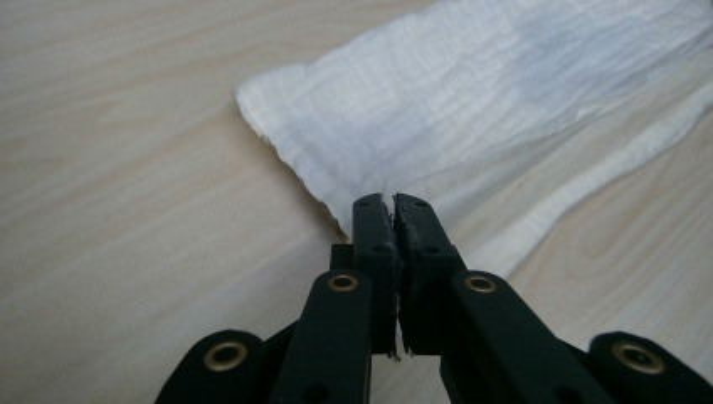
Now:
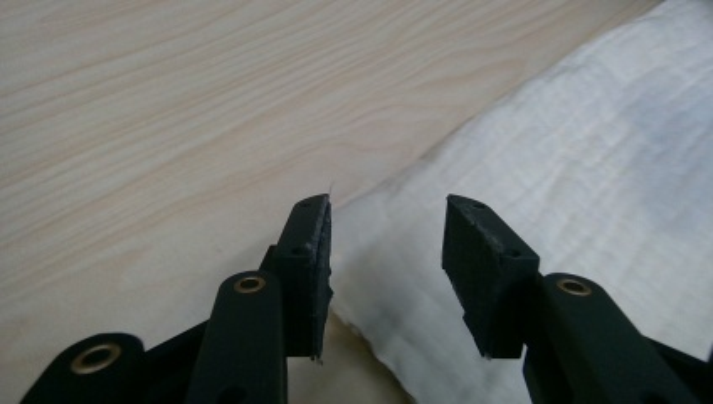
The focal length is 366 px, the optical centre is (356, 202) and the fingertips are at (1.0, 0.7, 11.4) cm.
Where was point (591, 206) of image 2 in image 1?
[474, 84]
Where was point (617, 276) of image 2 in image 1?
[483, 130]
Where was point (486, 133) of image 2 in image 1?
[396, 29]
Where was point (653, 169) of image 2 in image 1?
[531, 65]
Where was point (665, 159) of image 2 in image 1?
[543, 59]
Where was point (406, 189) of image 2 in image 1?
[322, 58]
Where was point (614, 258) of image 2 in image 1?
[483, 117]
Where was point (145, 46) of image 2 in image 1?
out of view
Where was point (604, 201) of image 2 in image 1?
[486, 82]
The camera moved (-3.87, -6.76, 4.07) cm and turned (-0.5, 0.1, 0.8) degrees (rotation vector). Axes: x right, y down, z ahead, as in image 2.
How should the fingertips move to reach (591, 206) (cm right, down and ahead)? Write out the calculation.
Same point in image 1: (474, 84)
Lens distortion: small
Without the rotation = (474, 84) rotated by (0.5, -0.1, -0.8) degrees = (472, 79)
Shift in y = 79 − 206 = -127 px
Pixels from centre = 79 − 202 = -123 px
Depth = (focal length × move down − pixels from centre × move ahead) ÷ shift = (366 × (-6.76) − (-123) × 4.07) ÷ (-127) = (-2474.16 − (-500.61)) ÷ (-127) = -1973.55 ÷ (-127) = 15.5 cm
Right of the camera = (x − centre x) × depth ÷ focal length = (591 − 356) × 15.5 ÷ 366 = 10.0 cm
Down from the camera = (y − centre y) × depth ÷ focal length = (206 − 202) × 15.5 ÷ 366 = 0.2 cm
From the fingertips = (right, down, depth) − fingertips = (10.0, 0.2, 15.5) − (1.0, 0.7, 11.4) = (9.0, -0.5, 4.1) cm
Would the fingertips close on that exact spot? no
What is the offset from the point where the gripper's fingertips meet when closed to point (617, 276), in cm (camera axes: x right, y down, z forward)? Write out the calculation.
Same point in image 1: (483, 130)
Lens distortion: small
Without the rotation = (483, 130) rotated by (0.5, -0.1, -0.8) degrees = (481, 125)
Shift in y = 125 − 276 = -151 px
Pixels from centre = 125 − 202 = -77 px
Depth = (focal length × move down − pixels from centre × move ahead) ÷ shift = (366 × (-6.76) − (-77) × 4.07) ÷ (-151) = (-2474.16 − (-313.39)) ÷ (-151) = -2160.77 ÷ (-151) = 14.3 cm
Right of the camera = (x − centre x) × depth ÷ focal length = (617 − 356) × 14.3 ÷ 366 = 10.2 cm
Down from the camera = (y − centre y) × depth ÷ focal length = (276 − 202) × 14.3 ÷ 366 = 2.9 cm
From the fingertips = (right, down, depth) − fingertips = (10.2, 2.9, 14.3) − (1.0, 0.7, 11.4) = (9.2, 2.2, 2.9) cm
Would the fingertips close on that exact spot? no
